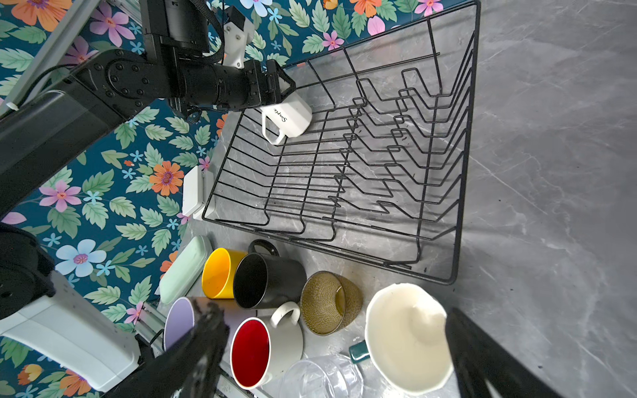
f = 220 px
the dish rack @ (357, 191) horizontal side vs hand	right
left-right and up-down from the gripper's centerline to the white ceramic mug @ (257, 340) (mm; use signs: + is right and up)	-122, -283
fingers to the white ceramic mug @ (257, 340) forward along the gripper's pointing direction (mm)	164
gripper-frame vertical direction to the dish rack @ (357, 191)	down
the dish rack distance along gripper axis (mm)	307
